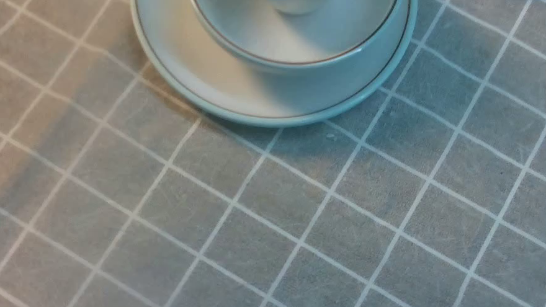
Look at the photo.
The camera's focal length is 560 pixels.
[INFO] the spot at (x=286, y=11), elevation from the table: 44mm
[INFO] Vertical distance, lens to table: 338mm
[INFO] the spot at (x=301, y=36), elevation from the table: 42mm
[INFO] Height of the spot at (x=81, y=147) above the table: 0mm
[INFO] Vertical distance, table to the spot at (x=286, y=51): 44mm
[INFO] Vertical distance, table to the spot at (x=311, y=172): 0mm
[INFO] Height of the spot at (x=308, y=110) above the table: 18mm
